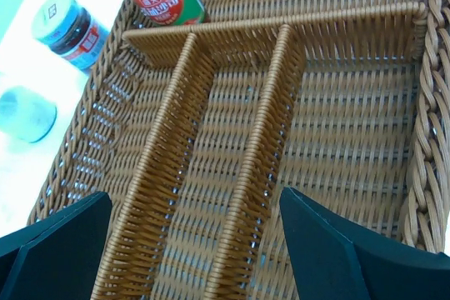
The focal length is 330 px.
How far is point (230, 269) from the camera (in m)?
0.202
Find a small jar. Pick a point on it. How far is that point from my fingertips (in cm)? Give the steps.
Where the fingertips would meet: pixel (194, 197), depth ≈ 14.9 cm
Small jar: pixel (64, 26), depth ≈ 33.5 cm
Ahead = object depth − fingertip depth = 33.5 − 14.9 = 18.6 cm
Right of the fingertips ≈ -14.1 cm
Down from the fingertips ≈ -15.2 cm
Straight-line distance = √(ahead² + right² + down²) = √(18.6² + (-14.1)² + (-15.2)²) = 27.9 cm
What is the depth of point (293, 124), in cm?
26.0
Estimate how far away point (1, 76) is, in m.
0.379
